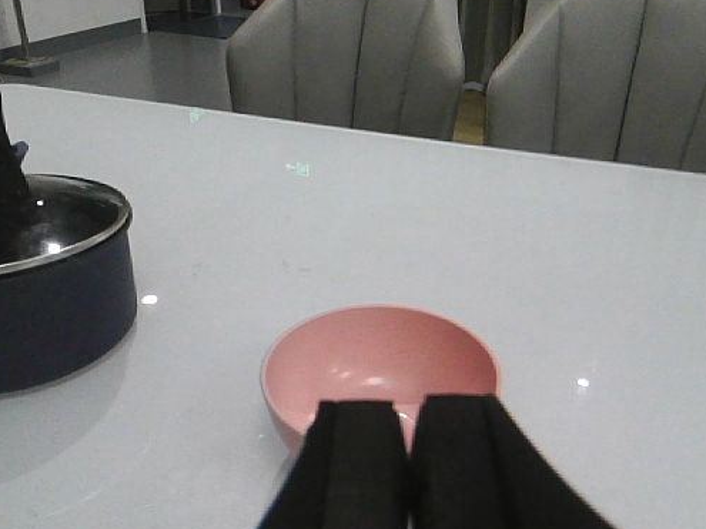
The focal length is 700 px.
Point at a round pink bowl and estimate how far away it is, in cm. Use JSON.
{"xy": [398, 354], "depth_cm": 45.2}
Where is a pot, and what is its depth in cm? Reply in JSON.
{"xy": [36, 290], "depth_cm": 42.3}
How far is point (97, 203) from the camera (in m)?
0.49
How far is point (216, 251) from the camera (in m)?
0.64
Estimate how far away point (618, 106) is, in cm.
120.7
